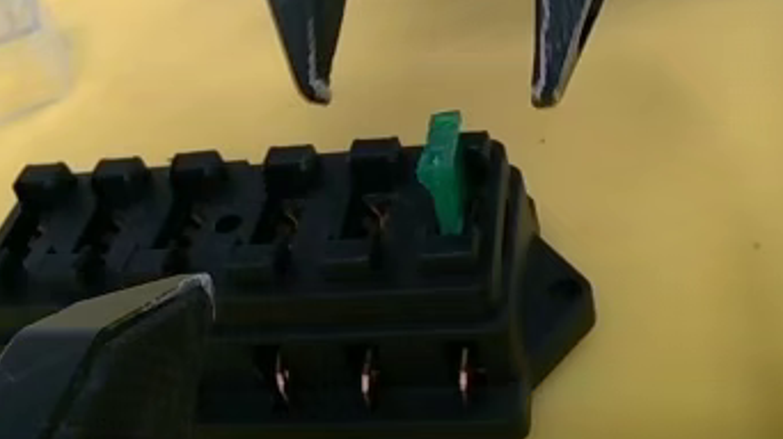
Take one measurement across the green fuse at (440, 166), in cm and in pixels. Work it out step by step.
Physical span: about 1.8 cm
Edge pixels: (440, 113), (440, 232)
Span in pixels = 232 - 113 = 119 px
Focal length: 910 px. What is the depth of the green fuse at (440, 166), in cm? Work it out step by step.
Distance from the camera = focal length * physical span / span in pixels = 910 * 1.8 / 119 = 13.8 cm
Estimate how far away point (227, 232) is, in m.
0.146
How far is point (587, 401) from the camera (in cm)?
13.9
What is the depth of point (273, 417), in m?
0.143
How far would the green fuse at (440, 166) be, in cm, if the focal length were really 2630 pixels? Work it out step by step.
Distance from the camera = focal length * physical span / span in pixels = 2630 * 1.8 / 119 = 39.8 cm
